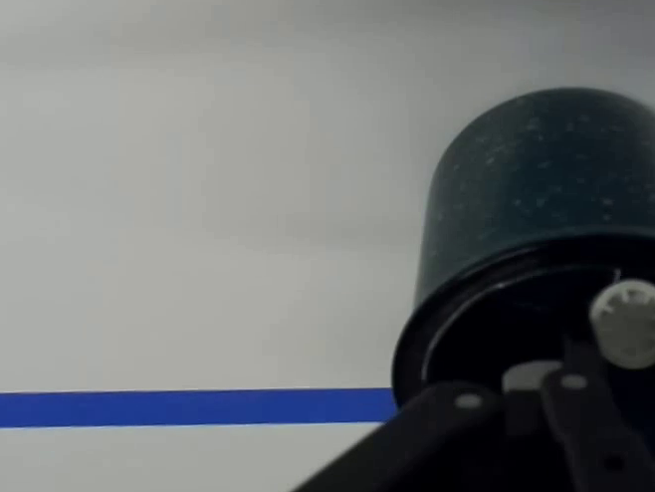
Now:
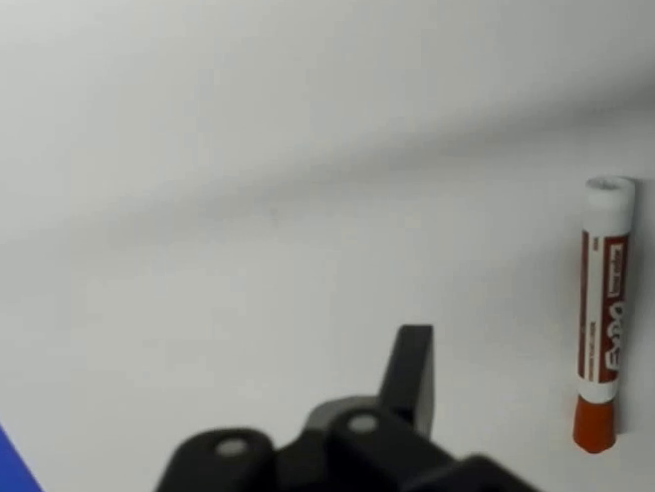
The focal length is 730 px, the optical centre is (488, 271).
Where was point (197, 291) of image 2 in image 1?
out of view
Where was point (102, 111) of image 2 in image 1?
out of view
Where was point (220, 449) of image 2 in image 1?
on the gripper
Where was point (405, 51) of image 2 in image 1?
out of view
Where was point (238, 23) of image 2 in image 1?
out of view
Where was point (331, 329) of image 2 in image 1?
out of view
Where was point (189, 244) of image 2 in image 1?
out of view
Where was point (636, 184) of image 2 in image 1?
out of view
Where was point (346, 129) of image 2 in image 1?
out of view
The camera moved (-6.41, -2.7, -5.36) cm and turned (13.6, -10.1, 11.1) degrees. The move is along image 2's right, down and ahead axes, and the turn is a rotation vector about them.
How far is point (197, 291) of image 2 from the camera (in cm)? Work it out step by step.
Match in image 1: out of view, so can't triangulate
Depth ~ 30.2 cm
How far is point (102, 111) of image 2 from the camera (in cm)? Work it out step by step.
Match in image 1: out of view, so can't triangulate
Depth ~ 27.0 cm
